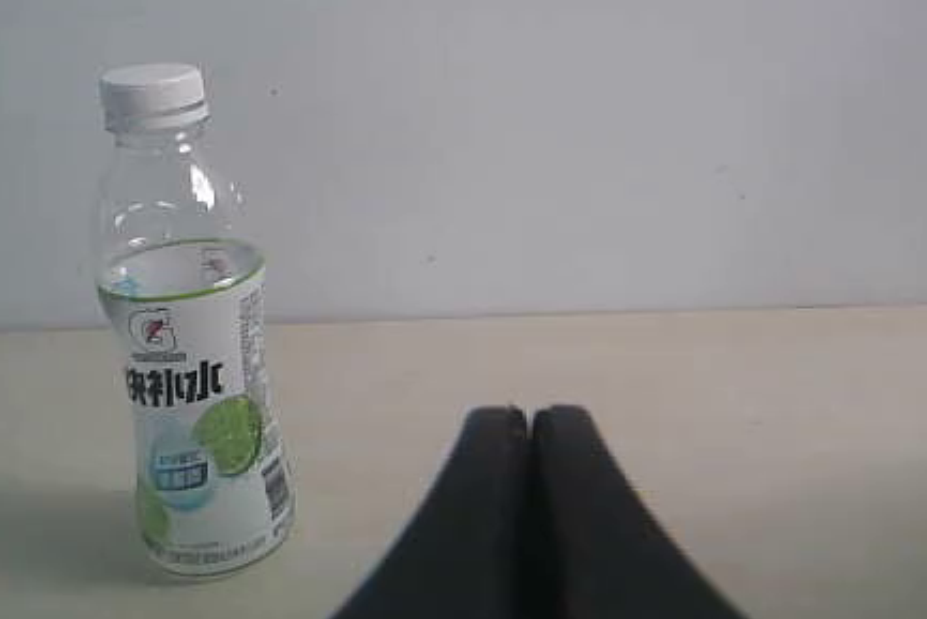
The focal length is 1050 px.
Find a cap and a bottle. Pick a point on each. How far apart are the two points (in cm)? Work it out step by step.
Cap: at (155, 99), depth ≈ 40.9 cm
Bottle: at (195, 365), depth ≈ 42.9 cm
Gap in the image plane ≈ 10.6 cm
Depth gap = 42.9 − 40.9 = 2.0 cm
Distance = √(gap in the image plane² + depth gap²) = √(10.6² + 2.0²) = 10.8 cm
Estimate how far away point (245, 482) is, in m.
0.466
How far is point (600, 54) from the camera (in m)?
0.660
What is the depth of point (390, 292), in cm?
73.8
